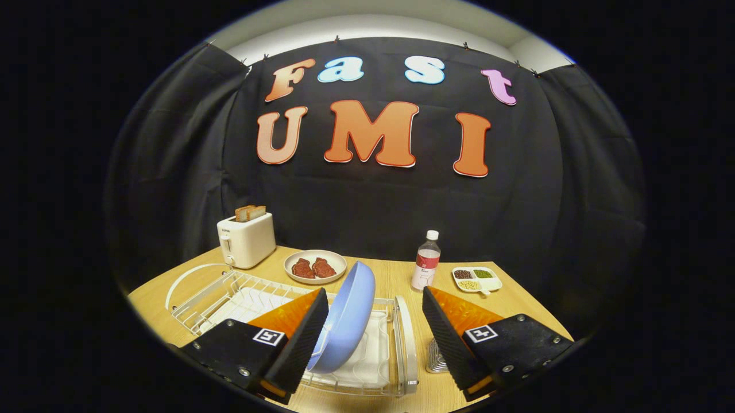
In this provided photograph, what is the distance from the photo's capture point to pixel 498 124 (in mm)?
573

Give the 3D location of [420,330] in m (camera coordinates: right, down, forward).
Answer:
(0.096, 0.273, 0.304)

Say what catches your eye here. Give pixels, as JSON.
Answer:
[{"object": "white wire dish rack", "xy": [229, 292]}, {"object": "smooth pale-blue plate", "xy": [344, 327]}]

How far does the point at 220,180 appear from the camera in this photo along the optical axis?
73.7cm

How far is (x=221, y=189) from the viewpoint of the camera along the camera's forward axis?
0.752m

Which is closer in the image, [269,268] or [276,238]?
[269,268]

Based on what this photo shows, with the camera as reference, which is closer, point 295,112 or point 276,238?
point 295,112

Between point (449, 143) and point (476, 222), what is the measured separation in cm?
37.0

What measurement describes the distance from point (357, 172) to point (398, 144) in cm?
19.7

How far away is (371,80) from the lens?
0.601 m

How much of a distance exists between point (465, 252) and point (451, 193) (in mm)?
286

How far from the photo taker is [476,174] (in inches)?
24.93

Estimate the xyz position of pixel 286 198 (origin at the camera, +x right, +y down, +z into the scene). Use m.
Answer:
(-0.374, -0.079, 0.748)

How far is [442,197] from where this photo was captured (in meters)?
0.667

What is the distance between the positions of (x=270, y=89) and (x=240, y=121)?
0.810 feet

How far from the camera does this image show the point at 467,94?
563 millimetres

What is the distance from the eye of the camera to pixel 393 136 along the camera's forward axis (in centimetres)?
64.5

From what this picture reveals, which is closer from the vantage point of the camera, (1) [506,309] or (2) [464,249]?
(1) [506,309]
